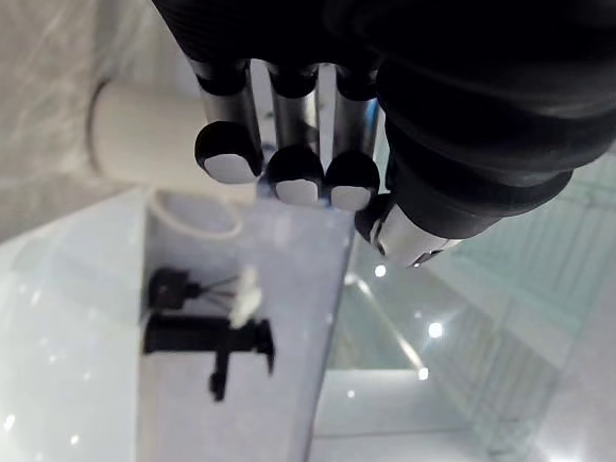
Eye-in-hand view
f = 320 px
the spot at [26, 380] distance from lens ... 327 mm
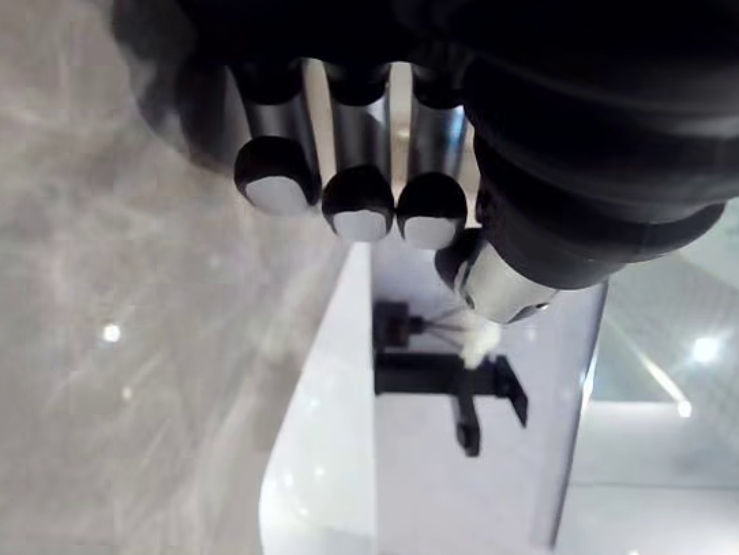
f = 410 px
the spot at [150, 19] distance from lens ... 56 mm
